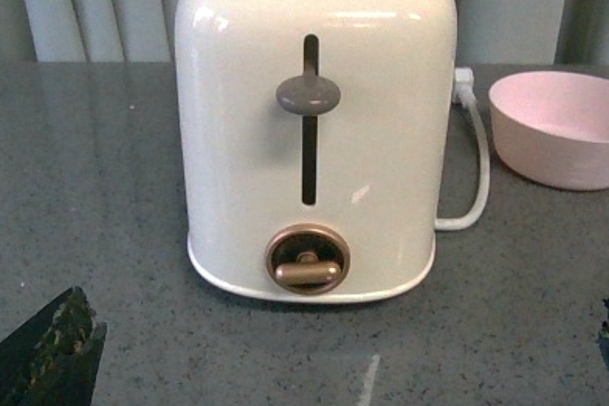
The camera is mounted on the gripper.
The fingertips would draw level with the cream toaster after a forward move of 153 mm.
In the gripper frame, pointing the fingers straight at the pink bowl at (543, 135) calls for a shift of 156 mm to the right and 111 mm down.
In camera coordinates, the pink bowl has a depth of 391 mm.
